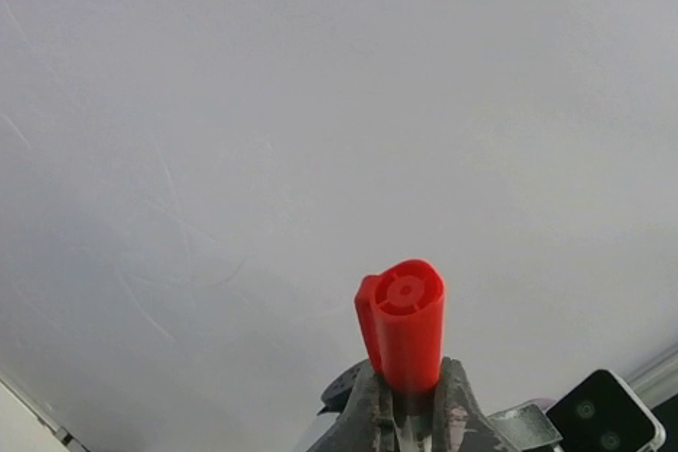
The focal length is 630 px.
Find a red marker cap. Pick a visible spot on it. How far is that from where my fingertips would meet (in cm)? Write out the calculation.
Where the fingertips would meet: pixel (416, 373), depth: about 14.9 cm
Red marker cap: pixel (399, 299), depth: about 10.4 cm
Forward = object depth - fingertip depth = 10.4 - 14.9 = -4.5 cm
Right of the fingertips: about -0.2 cm
Down from the fingertips: about -1.8 cm
Distance = sqrt(forward^2 + right^2 + down^2) = sqrt((-4.5)^2 + (-0.2)^2 + (-1.8)^2) = 4.9 cm
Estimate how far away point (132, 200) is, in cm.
67.3
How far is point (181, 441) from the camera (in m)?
0.765
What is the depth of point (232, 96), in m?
0.650
